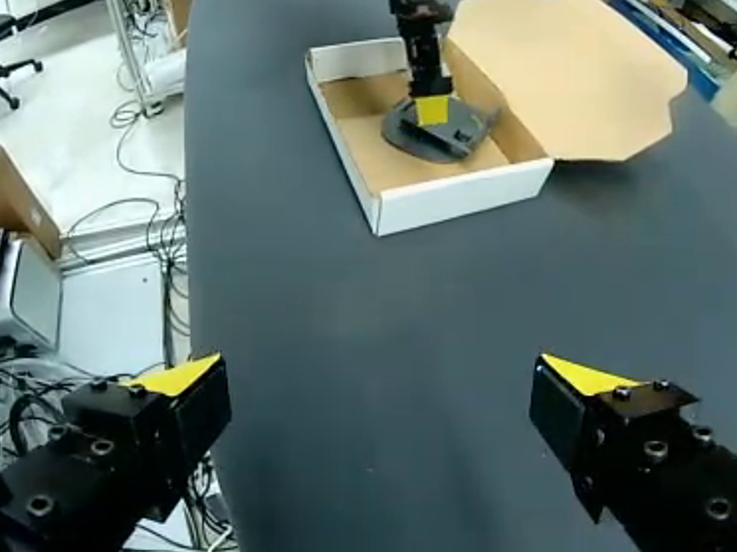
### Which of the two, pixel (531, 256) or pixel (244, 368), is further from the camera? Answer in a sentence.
For pixel (531, 256) versus pixel (244, 368), the deeper object is pixel (531, 256).

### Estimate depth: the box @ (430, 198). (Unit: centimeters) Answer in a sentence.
The estimated depth of the box @ (430, 198) from the camera is 27.7 centimeters.

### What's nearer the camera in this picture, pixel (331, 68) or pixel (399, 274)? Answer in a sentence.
Weighing pixel (331, 68) against pixel (399, 274) for camera distance, the nearer is pixel (399, 274).

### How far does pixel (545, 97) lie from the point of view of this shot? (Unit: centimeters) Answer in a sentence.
The depth of pixel (545, 97) is 30.3 centimeters.

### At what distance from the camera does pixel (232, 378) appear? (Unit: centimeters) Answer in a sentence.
In camera coordinates, pixel (232, 378) has a depth of 23.1 centimeters.

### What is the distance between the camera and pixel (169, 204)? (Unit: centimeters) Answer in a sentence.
The camera depth at pixel (169, 204) is 122.2 centimeters.

